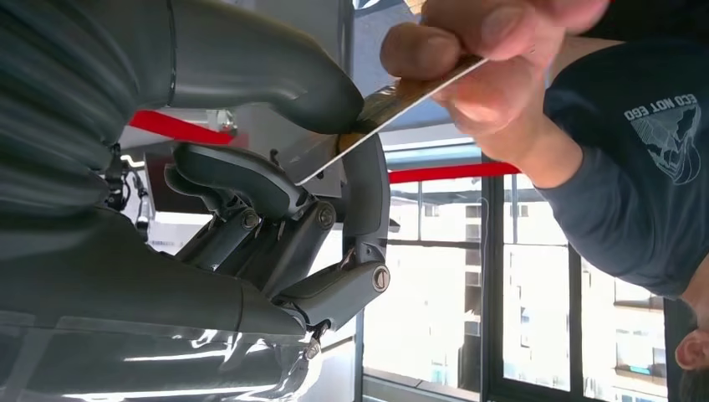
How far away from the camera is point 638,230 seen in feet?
1.302

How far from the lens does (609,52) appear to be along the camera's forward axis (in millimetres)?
461

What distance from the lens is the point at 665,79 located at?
0.411 meters

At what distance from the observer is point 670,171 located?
0.388m

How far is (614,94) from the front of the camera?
43.3 centimetres

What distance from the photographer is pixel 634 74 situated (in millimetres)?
429

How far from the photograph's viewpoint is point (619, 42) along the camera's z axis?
0.466 m

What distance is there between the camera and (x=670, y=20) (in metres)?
0.430

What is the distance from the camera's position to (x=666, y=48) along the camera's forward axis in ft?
1.397

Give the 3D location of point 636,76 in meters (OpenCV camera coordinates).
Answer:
(0.339, -0.155, 0.427)
